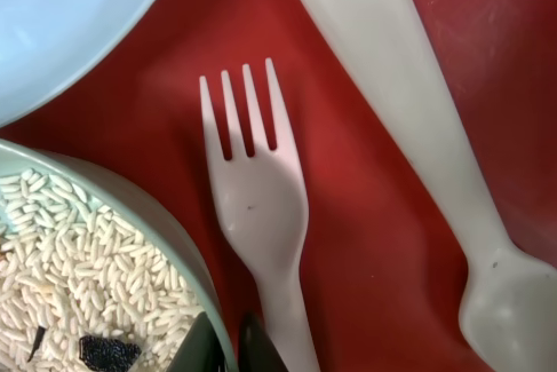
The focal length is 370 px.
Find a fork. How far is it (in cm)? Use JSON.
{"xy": [259, 188], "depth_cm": 10.0}
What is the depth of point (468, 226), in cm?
10.1
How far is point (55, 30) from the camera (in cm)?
8.9
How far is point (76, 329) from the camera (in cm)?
10.4
